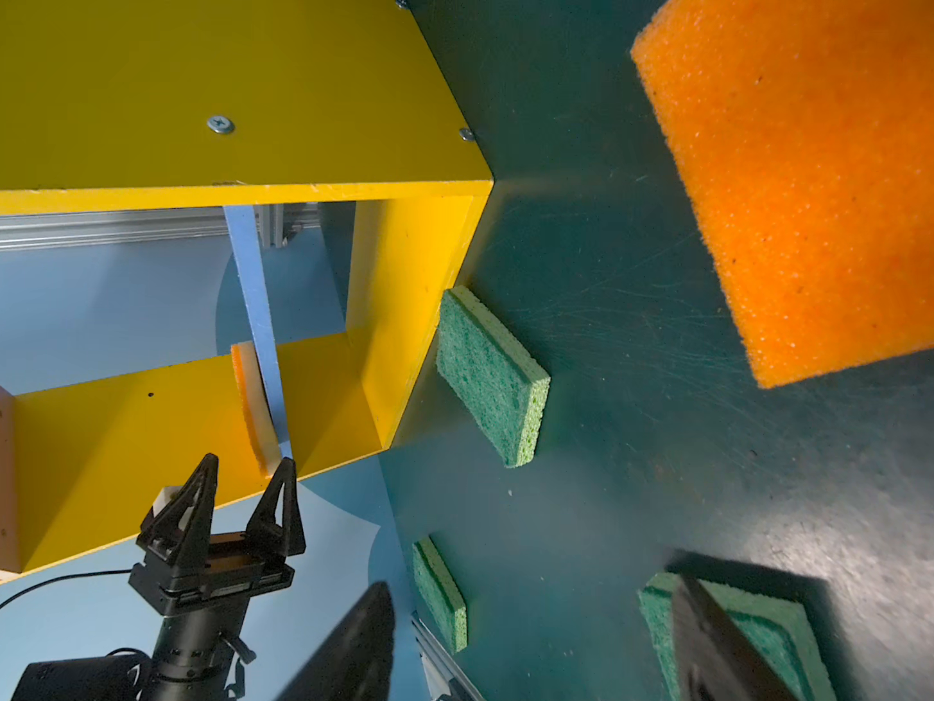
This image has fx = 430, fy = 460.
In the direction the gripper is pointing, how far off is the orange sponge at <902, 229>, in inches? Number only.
1.4
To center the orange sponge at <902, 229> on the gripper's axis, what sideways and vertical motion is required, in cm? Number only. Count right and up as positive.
[+8.7, +6.6]
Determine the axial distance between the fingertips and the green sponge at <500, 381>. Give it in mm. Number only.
175
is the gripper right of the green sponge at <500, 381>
yes
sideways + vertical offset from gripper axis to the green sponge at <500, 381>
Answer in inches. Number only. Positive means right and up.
[-0.5, -2.0]
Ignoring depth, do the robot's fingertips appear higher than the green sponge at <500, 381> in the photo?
no
